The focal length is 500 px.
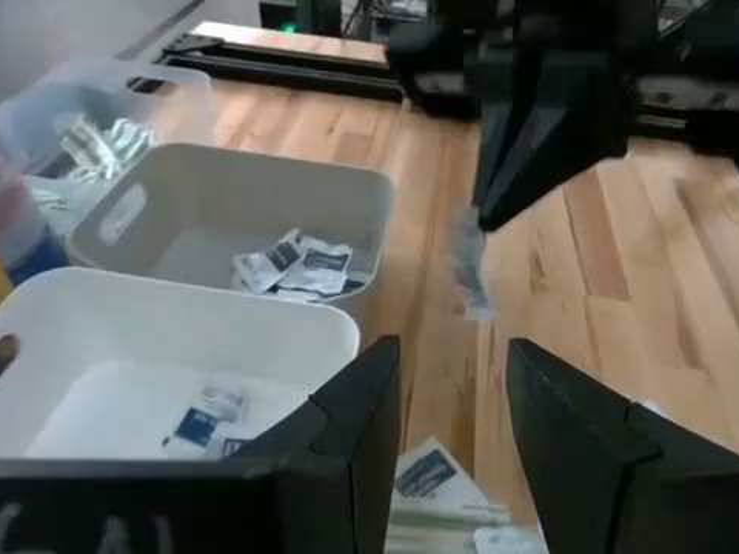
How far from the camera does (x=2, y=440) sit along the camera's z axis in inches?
11.40

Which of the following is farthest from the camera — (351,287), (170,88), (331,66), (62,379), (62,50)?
(62,50)

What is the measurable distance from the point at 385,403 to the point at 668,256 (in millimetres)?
469

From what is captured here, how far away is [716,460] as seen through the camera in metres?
0.055

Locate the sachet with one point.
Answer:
(470, 276)

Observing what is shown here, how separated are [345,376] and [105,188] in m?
0.340

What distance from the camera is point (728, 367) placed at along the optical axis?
358mm

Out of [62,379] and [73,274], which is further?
[62,379]

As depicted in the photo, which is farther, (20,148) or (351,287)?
(20,148)

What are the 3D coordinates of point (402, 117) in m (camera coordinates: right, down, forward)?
(0.042, -0.197, 0.617)

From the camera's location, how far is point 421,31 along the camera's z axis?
25.2 cm

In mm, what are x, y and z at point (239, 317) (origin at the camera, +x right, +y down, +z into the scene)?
(-76, 24, 304)

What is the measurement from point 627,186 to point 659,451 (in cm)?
54.6

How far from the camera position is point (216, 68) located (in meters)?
0.660

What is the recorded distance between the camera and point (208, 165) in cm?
41.0

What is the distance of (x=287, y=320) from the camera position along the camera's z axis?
0.299 metres

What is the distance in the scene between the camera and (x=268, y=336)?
311 mm

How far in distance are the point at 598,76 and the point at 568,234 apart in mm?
301
